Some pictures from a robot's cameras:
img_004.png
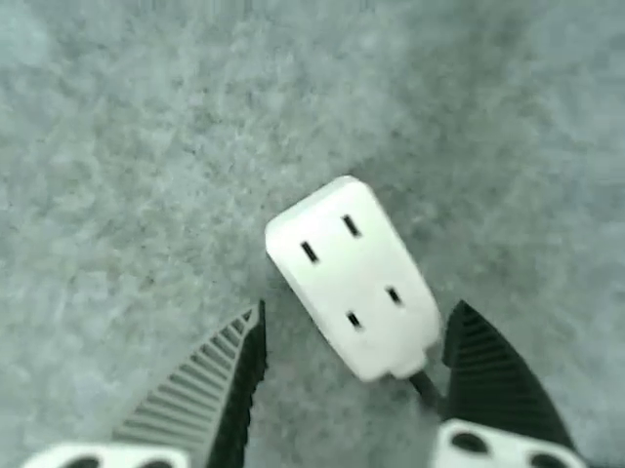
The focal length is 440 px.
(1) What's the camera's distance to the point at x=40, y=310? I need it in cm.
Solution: The camera is 11.8 cm from the point at x=40, y=310.
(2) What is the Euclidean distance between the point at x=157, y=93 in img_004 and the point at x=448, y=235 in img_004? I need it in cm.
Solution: My estimate is 9.2 cm.
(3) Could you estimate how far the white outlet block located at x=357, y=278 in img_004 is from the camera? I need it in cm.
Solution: Roughly 11.0 cm.
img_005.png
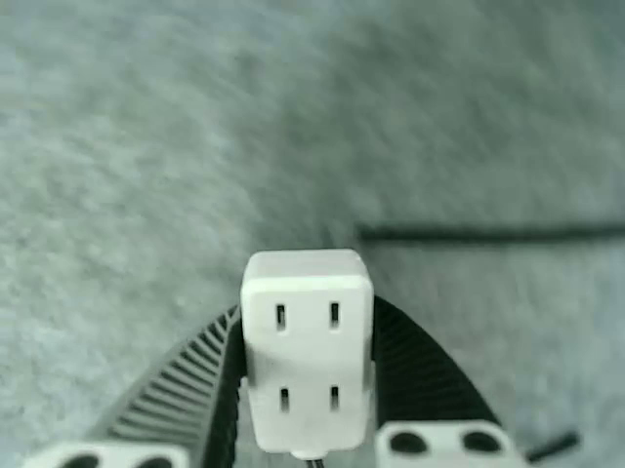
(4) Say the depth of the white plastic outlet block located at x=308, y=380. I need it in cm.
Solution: Its depth is about 11.0 cm.
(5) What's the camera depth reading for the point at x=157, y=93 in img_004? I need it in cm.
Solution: It's about 11.3 cm away.
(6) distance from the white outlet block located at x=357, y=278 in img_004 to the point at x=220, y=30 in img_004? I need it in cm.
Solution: Around 7.2 cm, point to point.
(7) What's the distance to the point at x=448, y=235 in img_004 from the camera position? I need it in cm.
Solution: Approximately 13.6 cm.
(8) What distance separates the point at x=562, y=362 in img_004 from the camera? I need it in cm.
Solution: Roughly 15.4 cm.
